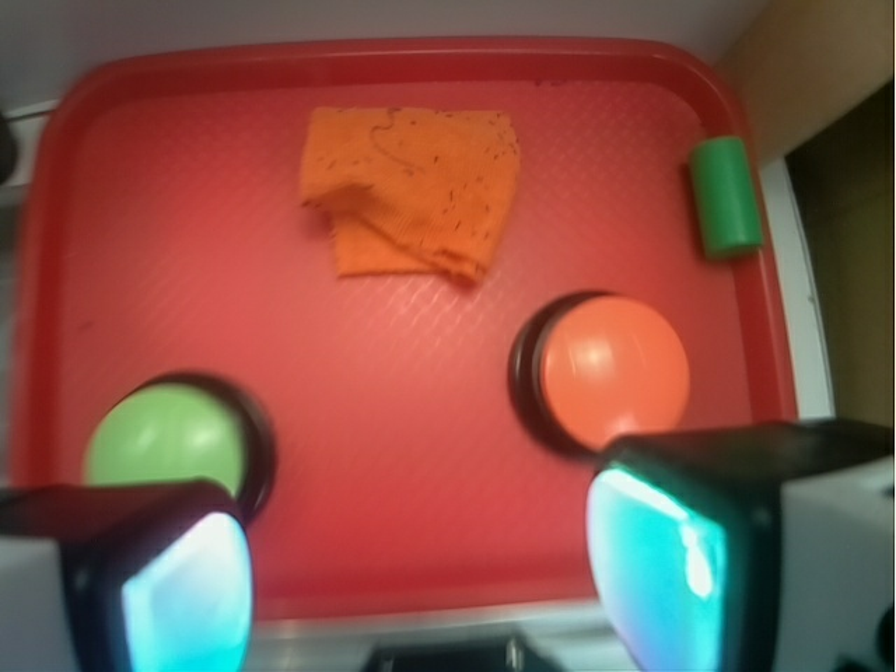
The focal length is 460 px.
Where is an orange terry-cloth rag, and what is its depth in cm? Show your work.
Pixel: (415, 185)
Opposite edges: (299, 188), (512, 197)
Span in the image = √((512 - 299)² + (197 - 188)²) = 213 px
Real span ≈ 10.1 cm
Distance from the camera = focal length · real span / span in the image = 460 · 10.1 / 213 = 21.8 cm
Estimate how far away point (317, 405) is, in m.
0.232
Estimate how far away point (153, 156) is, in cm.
24.5
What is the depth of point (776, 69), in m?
0.224
